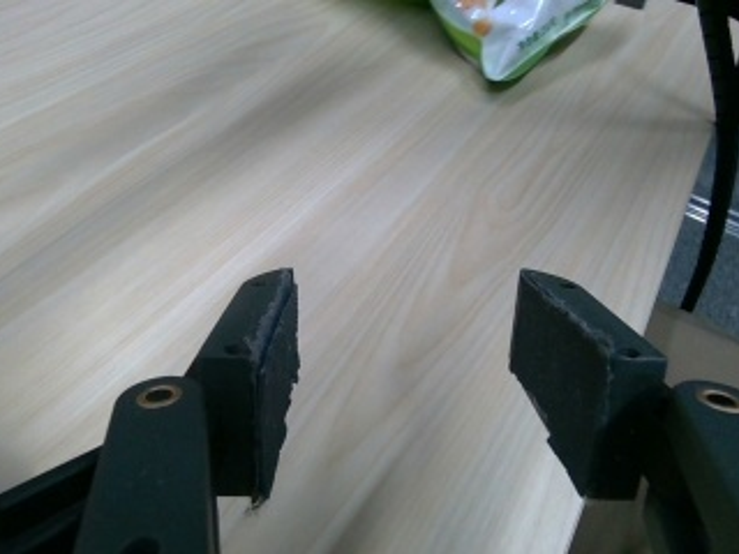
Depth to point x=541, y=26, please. 0.292 metres.
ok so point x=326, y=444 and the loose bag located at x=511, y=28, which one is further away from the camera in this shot The loose bag located at x=511, y=28.
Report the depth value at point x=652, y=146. 0.265 metres.
